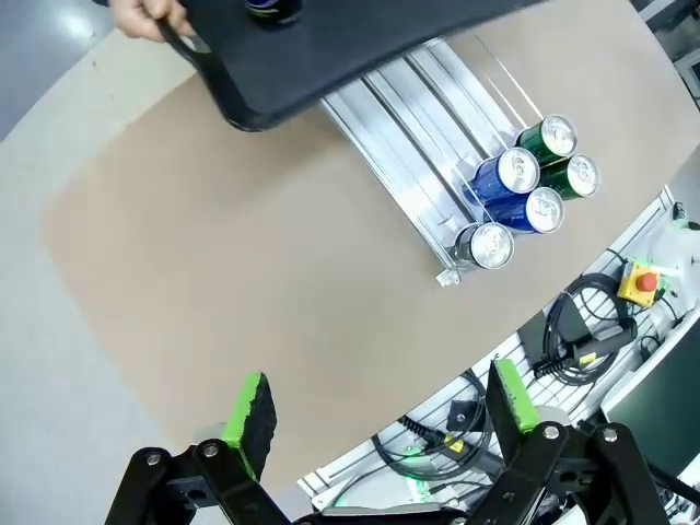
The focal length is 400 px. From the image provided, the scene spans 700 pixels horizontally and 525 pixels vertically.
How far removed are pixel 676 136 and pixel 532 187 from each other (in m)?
0.499

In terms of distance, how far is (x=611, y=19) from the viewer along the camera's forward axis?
0.540 meters

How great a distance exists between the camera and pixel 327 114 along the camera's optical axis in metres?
0.528

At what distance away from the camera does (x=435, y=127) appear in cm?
53.1

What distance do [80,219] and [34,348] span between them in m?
0.843

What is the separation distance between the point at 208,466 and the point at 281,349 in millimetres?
460

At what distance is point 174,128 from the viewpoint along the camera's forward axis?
0.520 m

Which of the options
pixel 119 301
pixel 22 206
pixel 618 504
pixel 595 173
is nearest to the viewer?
pixel 618 504

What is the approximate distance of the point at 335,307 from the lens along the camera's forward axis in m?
0.544

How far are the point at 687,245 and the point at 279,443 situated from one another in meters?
0.852

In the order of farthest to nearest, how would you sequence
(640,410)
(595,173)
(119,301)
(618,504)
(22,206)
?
(22,206) → (640,410) → (119,301) → (595,173) → (618,504)

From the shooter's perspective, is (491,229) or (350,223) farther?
(350,223)

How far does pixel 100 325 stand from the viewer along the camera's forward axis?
532 mm

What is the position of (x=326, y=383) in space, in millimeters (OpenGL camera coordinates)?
(-33, -164, -550)

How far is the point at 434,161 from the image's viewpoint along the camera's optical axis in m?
0.532

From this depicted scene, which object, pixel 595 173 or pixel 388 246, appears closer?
pixel 595 173

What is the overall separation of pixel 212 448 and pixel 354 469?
69.6cm

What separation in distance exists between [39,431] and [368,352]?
1.301 m

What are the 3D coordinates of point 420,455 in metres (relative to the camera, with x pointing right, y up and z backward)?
(0.136, -0.357, -0.691)

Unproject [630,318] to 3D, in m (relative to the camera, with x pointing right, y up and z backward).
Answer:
(0.592, -0.107, -0.683)

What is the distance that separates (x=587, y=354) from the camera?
665 millimetres

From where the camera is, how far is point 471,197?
523mm

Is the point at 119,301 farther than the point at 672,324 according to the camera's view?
No
